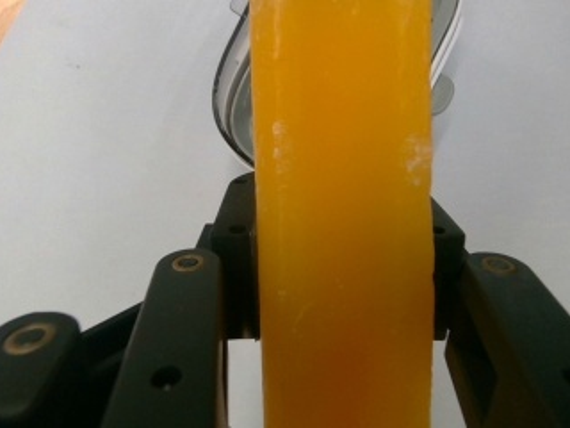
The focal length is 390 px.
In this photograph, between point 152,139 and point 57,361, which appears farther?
point 152,139

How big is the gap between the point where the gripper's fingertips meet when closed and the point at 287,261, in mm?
38

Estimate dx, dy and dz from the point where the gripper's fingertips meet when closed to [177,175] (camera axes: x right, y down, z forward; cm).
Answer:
(-7.0, -1.8, 12.0)

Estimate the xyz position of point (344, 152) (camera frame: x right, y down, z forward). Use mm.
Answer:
(11, -11, 70)

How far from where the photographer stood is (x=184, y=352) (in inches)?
2.20

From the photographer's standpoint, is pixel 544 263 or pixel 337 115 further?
pixel 544 263

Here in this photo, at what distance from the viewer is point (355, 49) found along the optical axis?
0.069 metres

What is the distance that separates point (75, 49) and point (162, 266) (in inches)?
8.96

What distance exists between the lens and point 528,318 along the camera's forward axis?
0.061 metres

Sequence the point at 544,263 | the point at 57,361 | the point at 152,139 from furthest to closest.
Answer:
the point at 152,139, the point at 544,263, the point at 57,361

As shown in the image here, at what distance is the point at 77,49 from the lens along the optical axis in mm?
243

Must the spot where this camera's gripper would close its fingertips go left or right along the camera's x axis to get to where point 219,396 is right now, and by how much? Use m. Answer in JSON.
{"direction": "left", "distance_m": 0.016}

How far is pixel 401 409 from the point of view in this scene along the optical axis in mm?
76

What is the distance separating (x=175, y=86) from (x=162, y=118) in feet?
0.068

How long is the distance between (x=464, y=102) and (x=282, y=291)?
0.183m

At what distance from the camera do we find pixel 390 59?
0.226ft

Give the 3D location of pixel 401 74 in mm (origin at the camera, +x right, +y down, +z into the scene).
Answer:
(21, -25, 69)

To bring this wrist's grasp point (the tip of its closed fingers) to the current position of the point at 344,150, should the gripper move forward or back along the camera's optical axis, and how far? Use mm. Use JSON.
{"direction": "back", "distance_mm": 37}

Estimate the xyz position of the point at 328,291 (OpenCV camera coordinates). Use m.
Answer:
(0.008, 0.015, 0.073)

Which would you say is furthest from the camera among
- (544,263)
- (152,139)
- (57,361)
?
(152,139)

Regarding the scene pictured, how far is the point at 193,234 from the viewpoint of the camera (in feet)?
0.731

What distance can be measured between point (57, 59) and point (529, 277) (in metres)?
0.277

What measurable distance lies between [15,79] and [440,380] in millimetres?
308

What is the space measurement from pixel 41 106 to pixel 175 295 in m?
0.233

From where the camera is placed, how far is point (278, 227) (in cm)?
7.3

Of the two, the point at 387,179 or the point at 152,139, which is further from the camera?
the point at 152,139

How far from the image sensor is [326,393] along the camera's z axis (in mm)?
75
